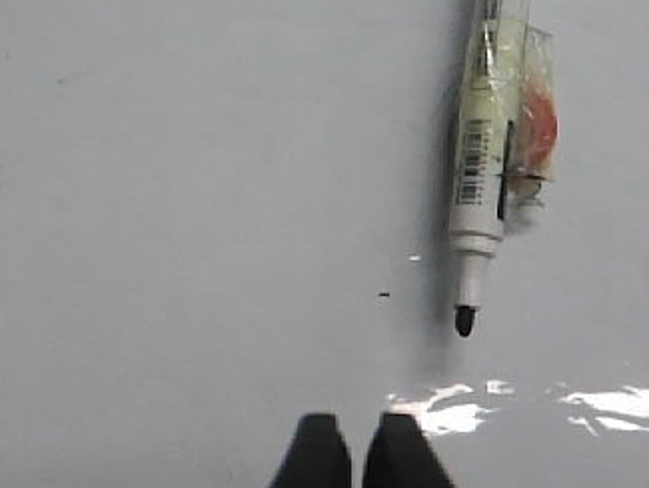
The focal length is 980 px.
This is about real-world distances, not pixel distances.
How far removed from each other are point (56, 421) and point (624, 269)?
0.16 metres

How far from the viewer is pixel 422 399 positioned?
27.0 centimetres

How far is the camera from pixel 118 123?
282 millimetres

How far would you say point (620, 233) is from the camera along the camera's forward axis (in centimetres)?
28.0

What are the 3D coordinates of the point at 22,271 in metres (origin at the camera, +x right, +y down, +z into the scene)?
(-0.082, 0.007, 0.274)

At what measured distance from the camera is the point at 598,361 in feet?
0.90

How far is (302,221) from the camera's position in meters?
0.28

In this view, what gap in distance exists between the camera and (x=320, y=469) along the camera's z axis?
0.10 meters

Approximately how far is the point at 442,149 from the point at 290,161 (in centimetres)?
4.4

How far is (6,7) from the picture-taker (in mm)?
288

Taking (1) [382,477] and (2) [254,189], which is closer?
(1) [382,477]

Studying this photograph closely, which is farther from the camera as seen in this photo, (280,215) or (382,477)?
(280,215)

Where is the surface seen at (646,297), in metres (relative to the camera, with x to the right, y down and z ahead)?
(0.091, 0.015, 0.276)

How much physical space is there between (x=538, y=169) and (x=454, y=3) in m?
0.06

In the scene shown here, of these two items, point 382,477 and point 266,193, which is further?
point 266,193

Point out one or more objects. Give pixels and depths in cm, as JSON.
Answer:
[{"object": "white uncapped marker", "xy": [492, 87], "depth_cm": 26.0}, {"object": "board", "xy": [20, 165], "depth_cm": 27.9}]

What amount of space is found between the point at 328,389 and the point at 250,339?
25 millimetres

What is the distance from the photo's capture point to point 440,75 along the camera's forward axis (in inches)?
11.30
